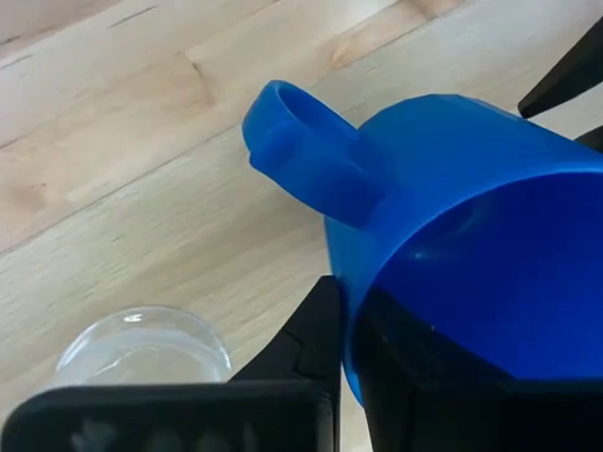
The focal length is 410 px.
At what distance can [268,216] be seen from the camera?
7.01 inches

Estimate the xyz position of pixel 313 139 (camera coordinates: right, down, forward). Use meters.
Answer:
(0.003, -0.019, 0.091)

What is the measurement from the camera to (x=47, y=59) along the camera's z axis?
274 mm

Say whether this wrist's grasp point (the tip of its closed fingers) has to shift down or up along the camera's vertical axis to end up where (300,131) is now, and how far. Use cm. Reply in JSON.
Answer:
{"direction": "up", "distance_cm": 4.0}

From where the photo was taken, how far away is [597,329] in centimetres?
12.1

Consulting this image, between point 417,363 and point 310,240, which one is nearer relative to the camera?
point 417,363

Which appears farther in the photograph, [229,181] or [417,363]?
[229,181]

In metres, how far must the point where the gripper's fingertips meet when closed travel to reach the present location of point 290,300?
0.078

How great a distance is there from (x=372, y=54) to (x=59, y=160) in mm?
220

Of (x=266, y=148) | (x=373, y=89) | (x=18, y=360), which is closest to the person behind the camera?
(x=266, y=148)

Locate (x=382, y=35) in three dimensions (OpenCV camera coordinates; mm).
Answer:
(69, -161, 343)

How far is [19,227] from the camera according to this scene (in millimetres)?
277

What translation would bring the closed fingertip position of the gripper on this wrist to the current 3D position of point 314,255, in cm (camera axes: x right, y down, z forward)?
(-0.8, -0.5, 7.7)

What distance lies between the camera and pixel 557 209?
134mm

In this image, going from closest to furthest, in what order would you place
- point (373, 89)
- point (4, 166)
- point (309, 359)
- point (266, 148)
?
1. point (309, 359)
2. point (266, 148)
3. point (373, 89)
4. point (4, 166)

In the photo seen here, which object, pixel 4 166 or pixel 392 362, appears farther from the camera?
pixel 4 166

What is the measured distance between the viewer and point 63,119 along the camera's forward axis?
280 millimetres

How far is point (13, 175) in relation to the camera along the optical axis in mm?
274

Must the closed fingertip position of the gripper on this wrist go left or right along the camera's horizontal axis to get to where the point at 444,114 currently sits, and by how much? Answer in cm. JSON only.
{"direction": "right", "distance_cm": 3.0}

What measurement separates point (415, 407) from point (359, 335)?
29mm

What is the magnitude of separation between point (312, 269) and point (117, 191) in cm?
8.7

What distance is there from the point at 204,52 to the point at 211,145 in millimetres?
168

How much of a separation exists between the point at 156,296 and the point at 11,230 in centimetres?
17.4

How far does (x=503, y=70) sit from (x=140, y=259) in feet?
0.657

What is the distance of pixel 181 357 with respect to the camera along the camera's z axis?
0.171 meters

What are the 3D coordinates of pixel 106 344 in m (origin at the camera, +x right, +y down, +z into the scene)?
(-0.077, 0.047, 0.162)

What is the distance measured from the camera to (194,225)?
0.556 ft
